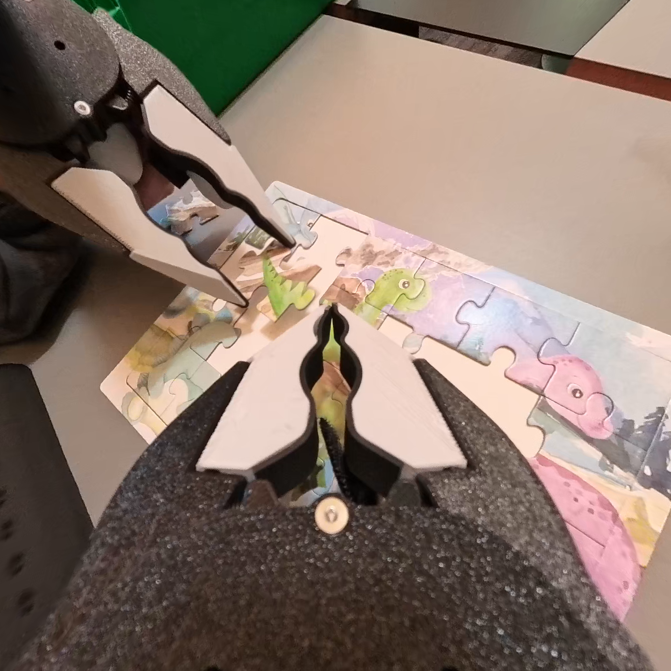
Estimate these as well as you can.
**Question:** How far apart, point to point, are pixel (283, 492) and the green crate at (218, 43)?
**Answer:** 14.9 inches

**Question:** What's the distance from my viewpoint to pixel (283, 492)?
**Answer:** 2.9 inches

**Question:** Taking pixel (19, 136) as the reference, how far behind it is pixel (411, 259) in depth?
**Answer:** 2.7 inches

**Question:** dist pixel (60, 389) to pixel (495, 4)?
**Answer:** 19.8 inches

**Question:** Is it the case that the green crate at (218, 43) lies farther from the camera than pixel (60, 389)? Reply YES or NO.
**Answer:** YES

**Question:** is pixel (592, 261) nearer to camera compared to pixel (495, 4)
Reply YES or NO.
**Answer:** YES

